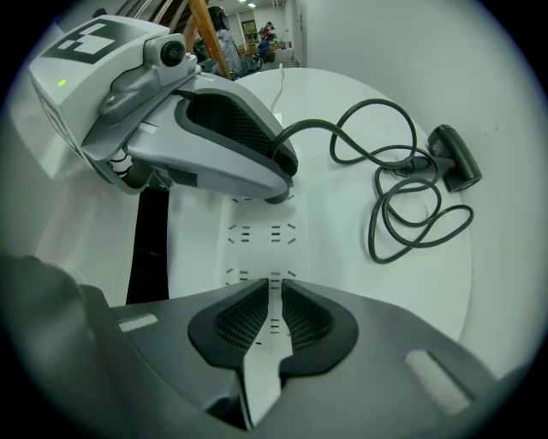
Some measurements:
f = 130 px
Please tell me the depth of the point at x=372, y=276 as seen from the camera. 4.8 inches.
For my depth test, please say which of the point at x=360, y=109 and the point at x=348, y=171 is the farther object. The point at x=360, y=109.
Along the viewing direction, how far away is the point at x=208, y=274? 5.6 inches.
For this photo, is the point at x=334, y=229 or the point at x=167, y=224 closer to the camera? The point at x=334, y=229.
